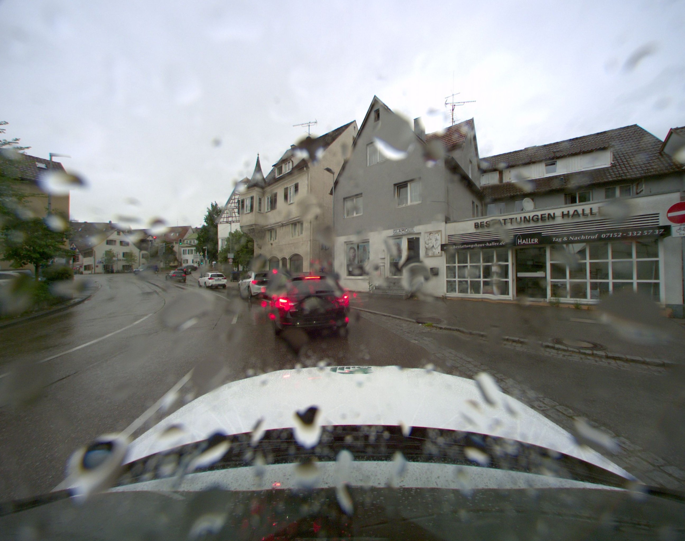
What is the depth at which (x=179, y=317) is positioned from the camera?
8.74 meters

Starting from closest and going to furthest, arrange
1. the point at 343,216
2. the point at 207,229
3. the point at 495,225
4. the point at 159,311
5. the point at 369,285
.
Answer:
the point at 159,311 → the point at 495,225 → the point at 369,285 → the point at 343,216 → the point at 207,229

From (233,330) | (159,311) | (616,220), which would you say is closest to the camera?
(233,330)

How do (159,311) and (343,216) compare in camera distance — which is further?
(343,216)

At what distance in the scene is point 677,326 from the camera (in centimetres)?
650

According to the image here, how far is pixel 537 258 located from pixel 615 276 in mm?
5716

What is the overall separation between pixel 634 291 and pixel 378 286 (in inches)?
365

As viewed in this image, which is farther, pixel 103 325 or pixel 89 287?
pixel 89 287

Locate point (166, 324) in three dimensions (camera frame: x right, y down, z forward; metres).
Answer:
(-5.43, 1.64, 7.68)

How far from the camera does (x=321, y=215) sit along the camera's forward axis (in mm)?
20224

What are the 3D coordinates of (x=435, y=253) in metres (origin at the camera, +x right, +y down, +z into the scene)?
(4.42, -0.75, 12.80)

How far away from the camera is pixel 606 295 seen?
28.1 feet

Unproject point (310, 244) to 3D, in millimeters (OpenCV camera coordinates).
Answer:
(-2815, -1845, 19574)

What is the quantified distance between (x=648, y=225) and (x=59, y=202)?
3698 cm

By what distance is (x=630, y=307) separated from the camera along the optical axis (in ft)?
26.6

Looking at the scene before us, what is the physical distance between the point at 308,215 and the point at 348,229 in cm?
432

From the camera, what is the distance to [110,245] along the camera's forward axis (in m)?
63.7

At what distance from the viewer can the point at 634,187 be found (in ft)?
51.6

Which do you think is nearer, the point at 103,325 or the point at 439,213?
the point at 103,325

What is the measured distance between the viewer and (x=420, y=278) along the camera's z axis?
1318 cm

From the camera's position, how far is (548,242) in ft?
31.2

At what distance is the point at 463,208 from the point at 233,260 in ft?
106

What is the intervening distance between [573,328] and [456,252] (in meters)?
6.17
